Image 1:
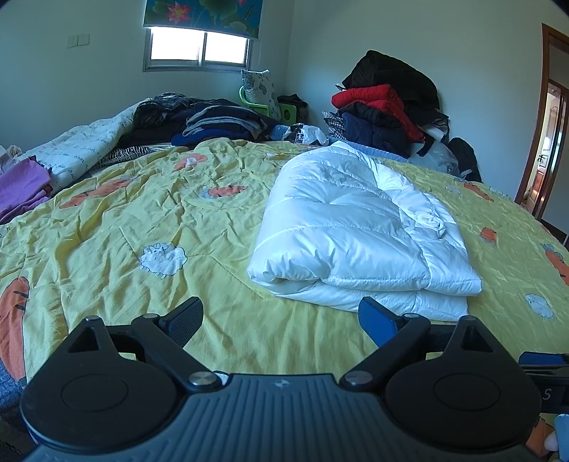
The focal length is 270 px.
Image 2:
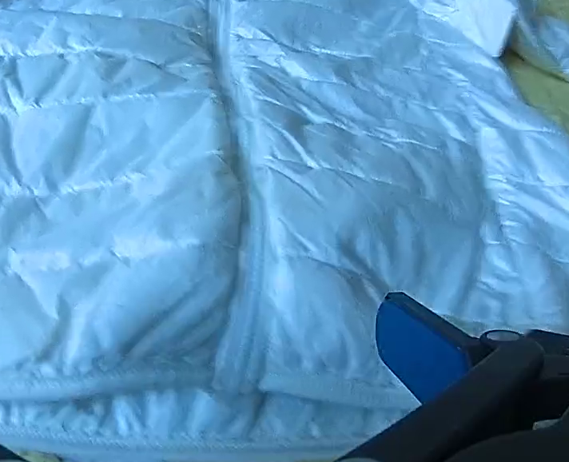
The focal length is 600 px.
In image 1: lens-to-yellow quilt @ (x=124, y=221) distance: 37 centimeters.
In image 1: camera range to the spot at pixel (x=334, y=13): 199 centimeters.
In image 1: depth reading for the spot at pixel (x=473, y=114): 160 centimeters.
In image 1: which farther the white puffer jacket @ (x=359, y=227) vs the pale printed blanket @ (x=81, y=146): The pale printed blanket.
